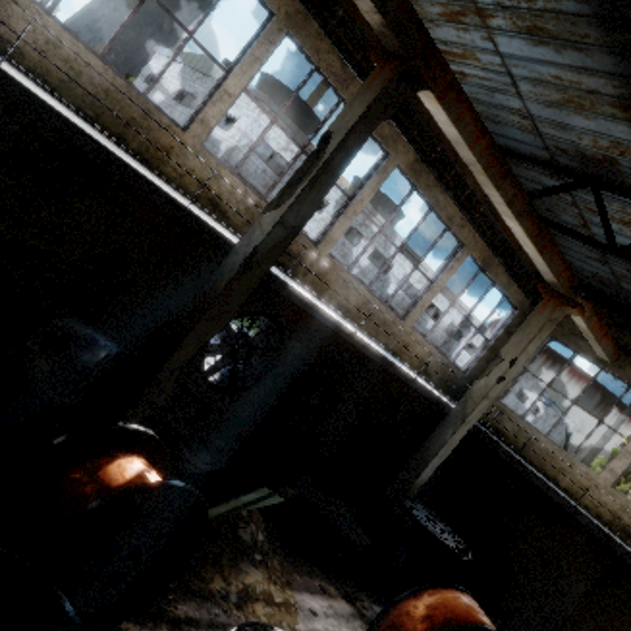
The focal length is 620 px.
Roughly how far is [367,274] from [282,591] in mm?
38321

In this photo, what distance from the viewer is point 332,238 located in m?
14.0

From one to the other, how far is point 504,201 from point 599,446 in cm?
1510

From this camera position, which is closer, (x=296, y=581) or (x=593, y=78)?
(x=593, y=78)

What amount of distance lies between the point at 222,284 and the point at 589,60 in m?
6.54

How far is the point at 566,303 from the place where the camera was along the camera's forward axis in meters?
14.6

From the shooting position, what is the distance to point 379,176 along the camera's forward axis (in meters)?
13.9

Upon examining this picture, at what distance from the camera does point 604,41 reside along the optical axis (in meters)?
8.81

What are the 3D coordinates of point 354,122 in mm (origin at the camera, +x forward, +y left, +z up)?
(9146, -574, 2861)

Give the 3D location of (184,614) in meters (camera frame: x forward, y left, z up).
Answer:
(7.91, 1.68, -3.84)

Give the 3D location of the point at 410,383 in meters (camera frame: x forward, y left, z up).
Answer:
(14.10, -2.16, -1.53)

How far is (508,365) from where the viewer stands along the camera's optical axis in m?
14.8

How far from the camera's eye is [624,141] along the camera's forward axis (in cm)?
1075

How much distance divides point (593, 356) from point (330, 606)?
11422mm

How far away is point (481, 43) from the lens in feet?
36.3

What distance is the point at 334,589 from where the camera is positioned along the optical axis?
38.8 ft

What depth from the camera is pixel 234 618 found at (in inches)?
340

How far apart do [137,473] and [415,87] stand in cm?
674

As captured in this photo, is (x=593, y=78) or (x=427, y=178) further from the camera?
(x=427, y=178)

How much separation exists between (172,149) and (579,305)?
974cm

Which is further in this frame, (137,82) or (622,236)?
(137,82)

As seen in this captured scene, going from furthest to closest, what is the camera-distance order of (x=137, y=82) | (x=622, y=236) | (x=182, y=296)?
(x=137, y=82) → (x=622, y=236) → (x=182, y=296)

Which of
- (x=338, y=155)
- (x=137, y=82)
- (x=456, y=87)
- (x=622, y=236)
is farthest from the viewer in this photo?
(x=137, y=82)
